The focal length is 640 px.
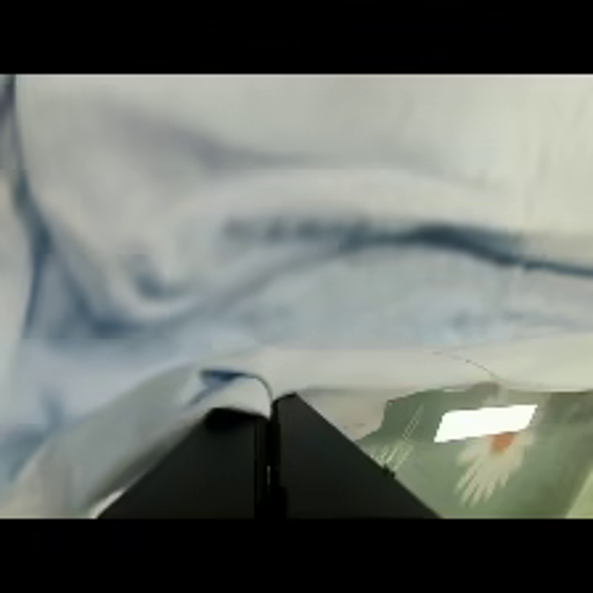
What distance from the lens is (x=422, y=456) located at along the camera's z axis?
0.42m

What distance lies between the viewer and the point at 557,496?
1.991ft

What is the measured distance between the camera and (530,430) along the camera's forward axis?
51.6 cm

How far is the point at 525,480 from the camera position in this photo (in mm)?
548

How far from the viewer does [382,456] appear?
15.35 inches

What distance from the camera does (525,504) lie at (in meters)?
0.57

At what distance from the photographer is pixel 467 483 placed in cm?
47.8

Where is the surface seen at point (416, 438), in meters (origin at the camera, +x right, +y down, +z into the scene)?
(0.090, 0.084, 0.406)

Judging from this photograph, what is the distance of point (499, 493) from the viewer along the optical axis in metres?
0.52

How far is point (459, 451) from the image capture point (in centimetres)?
45.1

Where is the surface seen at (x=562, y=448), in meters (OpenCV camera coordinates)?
(0.258, 0.128, 0.572)

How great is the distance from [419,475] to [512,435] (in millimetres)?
114

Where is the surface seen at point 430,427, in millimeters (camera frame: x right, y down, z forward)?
(100, 78, 412)
